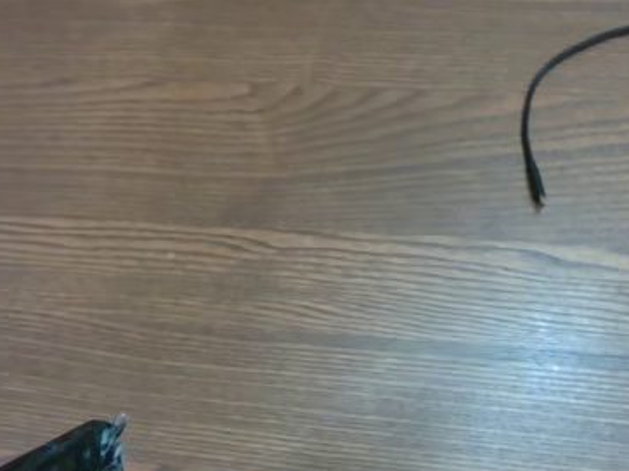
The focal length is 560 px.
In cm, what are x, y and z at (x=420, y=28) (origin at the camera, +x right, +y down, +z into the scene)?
(8.5, -16.6, 44.8)

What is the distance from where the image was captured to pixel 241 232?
1.344ft

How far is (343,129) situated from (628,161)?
20.8 cm

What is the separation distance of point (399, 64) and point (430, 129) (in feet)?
0.21

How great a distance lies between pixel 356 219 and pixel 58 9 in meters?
0.33

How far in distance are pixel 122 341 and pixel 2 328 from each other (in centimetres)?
8.6

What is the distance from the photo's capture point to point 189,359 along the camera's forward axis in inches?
15.06

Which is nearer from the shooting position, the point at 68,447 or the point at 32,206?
the point at 68,447

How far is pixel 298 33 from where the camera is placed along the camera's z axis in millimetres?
467

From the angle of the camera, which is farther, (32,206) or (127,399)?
(32,206)

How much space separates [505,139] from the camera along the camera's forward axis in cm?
39.9

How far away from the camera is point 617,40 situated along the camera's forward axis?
0.41 meters

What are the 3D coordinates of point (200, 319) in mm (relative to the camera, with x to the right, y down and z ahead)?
(-75, 57, 391)

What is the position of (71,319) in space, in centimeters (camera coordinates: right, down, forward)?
(-16.3, 5.8, 40.9)

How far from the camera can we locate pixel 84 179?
45.0 centimetres

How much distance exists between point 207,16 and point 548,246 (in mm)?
334

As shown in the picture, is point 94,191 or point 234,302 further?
point 94,191

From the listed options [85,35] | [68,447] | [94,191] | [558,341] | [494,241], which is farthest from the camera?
[85,35]

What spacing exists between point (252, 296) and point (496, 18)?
0.951ft

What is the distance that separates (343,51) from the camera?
45.3 centimetres

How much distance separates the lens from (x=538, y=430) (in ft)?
1.06

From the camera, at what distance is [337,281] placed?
1.257 ft

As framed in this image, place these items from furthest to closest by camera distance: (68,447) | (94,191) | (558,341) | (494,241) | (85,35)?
(85,35)
(94,191)
(494,241)
(558,341)
(68,447)
